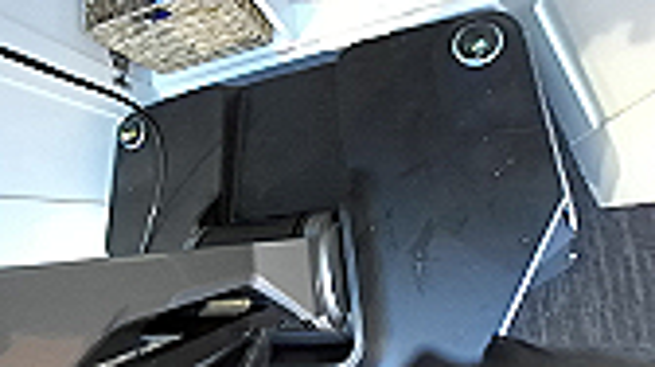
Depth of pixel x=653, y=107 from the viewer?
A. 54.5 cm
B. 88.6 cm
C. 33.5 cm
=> C. 33.5 cm
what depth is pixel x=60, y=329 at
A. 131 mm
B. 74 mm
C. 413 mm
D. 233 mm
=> A. 131 mm
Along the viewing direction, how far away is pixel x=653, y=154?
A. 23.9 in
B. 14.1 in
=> B. 14.1 in
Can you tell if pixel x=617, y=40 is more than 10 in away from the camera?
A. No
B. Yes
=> B. Yes
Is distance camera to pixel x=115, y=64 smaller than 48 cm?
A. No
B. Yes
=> A. No
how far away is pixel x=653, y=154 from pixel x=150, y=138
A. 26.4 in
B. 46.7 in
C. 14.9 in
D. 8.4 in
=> A. 26.4 in
